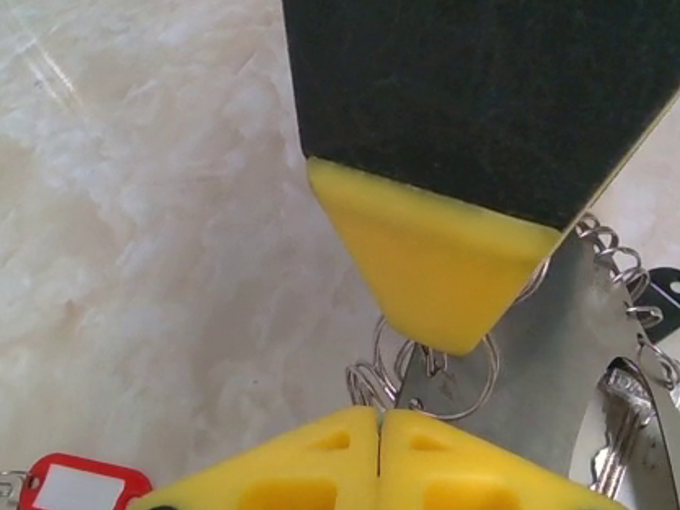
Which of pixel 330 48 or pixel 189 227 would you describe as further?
pixel 189 227

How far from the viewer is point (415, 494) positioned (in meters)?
0.070

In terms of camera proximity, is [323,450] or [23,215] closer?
[323,450]

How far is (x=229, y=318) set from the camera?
256 millimetres

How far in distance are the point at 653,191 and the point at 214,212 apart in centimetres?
18.5

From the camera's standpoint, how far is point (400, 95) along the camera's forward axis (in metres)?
0.078

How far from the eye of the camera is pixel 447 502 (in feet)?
0.246

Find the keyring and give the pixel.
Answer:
(555, 360)

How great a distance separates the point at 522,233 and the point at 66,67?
0.391 meters

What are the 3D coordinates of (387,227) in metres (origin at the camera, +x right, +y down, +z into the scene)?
(0.006, -0.004, 0.086)

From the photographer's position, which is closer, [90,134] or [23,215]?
[23,215]

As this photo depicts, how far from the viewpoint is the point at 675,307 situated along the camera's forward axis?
20.7 cm

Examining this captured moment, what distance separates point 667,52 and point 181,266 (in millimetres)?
239

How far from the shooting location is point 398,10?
0.242 feet

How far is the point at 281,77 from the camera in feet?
1.113

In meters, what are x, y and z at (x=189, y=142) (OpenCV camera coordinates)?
(-0.075, -0.057, 0.325)

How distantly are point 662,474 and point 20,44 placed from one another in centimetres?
44.2

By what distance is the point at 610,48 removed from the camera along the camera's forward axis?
65 mm
